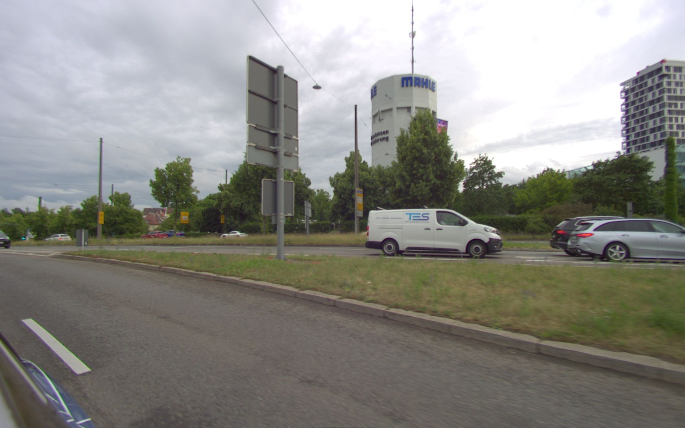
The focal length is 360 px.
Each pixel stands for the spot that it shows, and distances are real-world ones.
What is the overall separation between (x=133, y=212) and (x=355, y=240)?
6059 centimetres

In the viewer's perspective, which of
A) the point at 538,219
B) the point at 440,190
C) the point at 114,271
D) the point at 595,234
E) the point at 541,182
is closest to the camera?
the point at 114,271

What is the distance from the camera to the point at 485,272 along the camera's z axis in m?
7.17

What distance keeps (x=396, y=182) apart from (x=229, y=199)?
37.3 m

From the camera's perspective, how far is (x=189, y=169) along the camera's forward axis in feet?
117

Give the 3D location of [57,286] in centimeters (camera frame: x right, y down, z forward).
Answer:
(-632, 163, 806)

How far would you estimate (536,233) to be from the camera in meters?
44.1

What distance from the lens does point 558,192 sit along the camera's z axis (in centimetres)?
6431

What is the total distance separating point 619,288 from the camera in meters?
5.45

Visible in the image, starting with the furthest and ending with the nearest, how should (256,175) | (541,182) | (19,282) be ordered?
(541,182), (256,175), (19,282)

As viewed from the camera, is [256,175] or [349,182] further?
[349,182]

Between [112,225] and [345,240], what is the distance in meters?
62.0

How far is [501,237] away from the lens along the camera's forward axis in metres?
13.1

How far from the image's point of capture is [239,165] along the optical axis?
3288 centimetres

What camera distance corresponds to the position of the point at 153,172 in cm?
3524

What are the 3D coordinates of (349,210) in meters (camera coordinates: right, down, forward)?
(1.77, -0.31, 51.66)

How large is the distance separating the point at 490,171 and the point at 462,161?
24.7 metres

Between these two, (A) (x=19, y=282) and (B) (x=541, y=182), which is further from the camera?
(B) (x=541, y=182)

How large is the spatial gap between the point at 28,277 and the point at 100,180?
36655 mm

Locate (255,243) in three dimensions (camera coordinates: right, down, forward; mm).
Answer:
(-6867, 2521, 30075)

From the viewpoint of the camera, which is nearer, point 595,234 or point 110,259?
point 595,234

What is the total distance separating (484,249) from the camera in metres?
13.0

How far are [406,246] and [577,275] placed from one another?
25.2 ft
